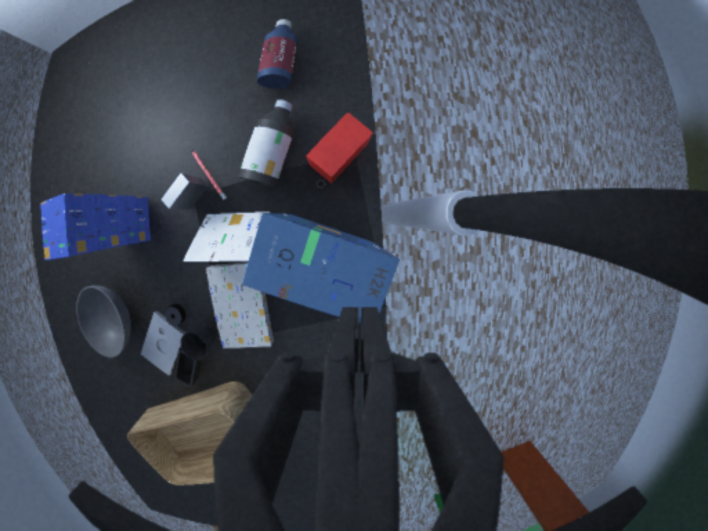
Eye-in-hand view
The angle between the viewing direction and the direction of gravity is 11 deg.
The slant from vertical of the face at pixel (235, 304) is 90 deg.
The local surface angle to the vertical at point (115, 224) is 0 deg.
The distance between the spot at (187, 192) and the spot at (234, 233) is 11.5 centimetres.
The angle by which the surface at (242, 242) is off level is 55 deg.
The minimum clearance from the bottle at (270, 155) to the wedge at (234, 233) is 4.8 centimetres.
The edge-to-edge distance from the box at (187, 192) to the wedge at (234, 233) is 3.6 centimetres.
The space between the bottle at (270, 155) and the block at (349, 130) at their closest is 4.3 centimetres.
